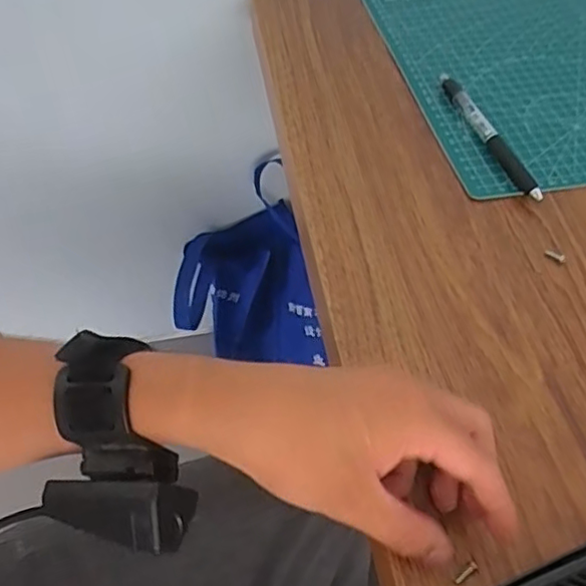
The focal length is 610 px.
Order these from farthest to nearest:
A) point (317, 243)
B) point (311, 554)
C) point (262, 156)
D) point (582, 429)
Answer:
point (262, 156) > point (311, 554) > point (317, 243) > point (582, 429)

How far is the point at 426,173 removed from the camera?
1.455 feet

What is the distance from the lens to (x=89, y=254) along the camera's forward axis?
90.9cm

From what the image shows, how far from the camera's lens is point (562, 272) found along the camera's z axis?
39.6cm

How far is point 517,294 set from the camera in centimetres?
38.3

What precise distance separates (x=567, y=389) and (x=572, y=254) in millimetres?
104

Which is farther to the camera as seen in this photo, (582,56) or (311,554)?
(582,56)

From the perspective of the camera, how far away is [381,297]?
1.237ft

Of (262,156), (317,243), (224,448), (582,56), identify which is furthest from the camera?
(262,156)

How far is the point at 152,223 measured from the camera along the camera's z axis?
2.878 ft

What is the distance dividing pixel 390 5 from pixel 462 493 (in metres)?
0.457

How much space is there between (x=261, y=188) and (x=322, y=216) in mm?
415

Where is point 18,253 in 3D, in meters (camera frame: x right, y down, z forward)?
(-0.410, -0.059, 0.914)

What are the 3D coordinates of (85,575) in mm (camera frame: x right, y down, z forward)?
(-143, 194, 422)

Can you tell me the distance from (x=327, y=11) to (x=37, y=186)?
476 millimetres

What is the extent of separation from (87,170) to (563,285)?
62.6 cm

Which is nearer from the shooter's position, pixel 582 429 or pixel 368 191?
pixel 582 429

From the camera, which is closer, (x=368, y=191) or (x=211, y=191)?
(x=368, y=191)

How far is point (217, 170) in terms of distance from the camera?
2.666ft

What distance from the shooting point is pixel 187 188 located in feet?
2.738

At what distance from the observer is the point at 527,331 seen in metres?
0.367

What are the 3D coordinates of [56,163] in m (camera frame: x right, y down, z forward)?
(-0.306, -0.168, 0.794)
